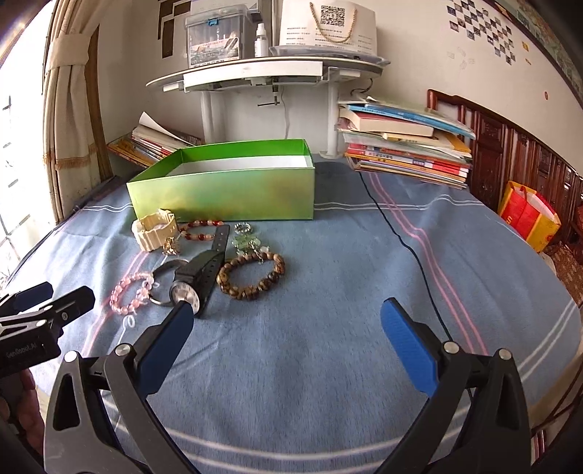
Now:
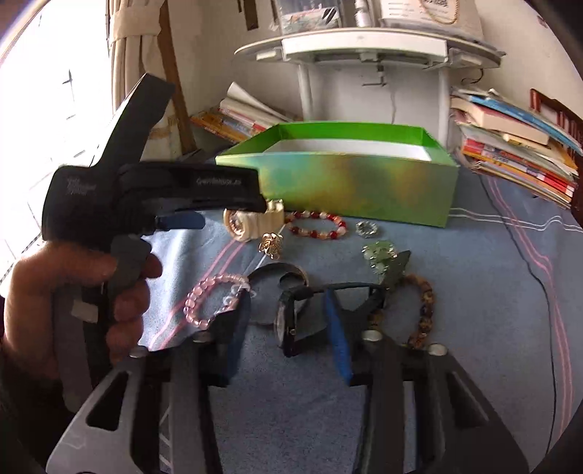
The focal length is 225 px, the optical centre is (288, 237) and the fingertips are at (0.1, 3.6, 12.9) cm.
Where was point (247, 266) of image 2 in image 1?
[153, 265]
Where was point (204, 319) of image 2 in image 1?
[124, 306]
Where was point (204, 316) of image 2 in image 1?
[124, 304]
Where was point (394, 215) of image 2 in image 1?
[266, 215]
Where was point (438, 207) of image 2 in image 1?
[304, 203]
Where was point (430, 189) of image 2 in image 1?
[295, 190]
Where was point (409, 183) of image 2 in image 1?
[278, 188]
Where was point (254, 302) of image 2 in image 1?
[157, 290]
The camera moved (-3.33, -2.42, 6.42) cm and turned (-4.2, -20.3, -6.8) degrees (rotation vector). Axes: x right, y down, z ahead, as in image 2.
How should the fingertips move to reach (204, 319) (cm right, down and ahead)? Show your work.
In image 1: (124, 306)
Lens distortion: too large to triangulate
Depth by eye ≈ 15.9 cm
Right of the camera ≈ -6.5 cm
Down from the camera ≈ 6.4 cm
From the fingertips = (right, down, depth) − fingertips = (-6.5, 6.4, 15.9) − (0.1, 3.6, 12.9) = (-6.6, 2.8, 3.0) cm
Between the fingers? no
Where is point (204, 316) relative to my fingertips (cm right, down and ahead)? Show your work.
In image 1: (124, 304)
Lens distortion: too large to triangulate
Depth by eye ≈ 16.2 cm
Right of the camera ≈ -6.6 cm
Down from the camera ≈ 6.3 cm
From the fingertips = (right, down, depth) − fingertips = (-6.6, 6.3, 16.2) − (0.1, 3.6, 12.9) = (-6.7, 2.7, 3.3) cm
Between the fingers? no
